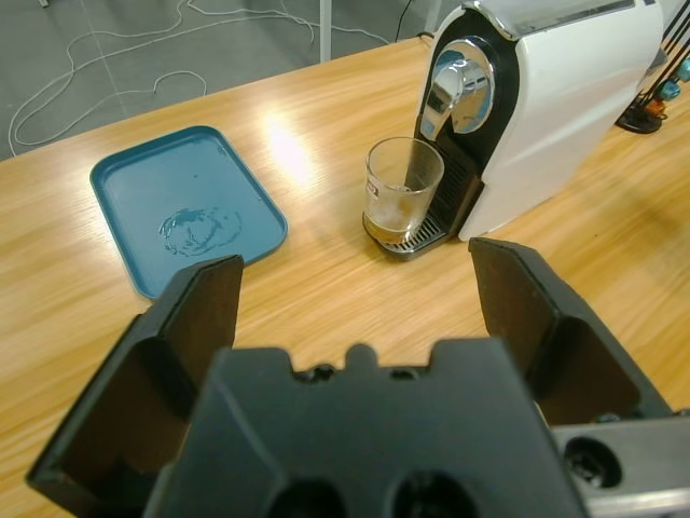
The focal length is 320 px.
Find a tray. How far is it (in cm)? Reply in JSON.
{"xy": [183, 204], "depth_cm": 39.0}
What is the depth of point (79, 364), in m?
0.297
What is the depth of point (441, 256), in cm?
37.8
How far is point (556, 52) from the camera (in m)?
0.216
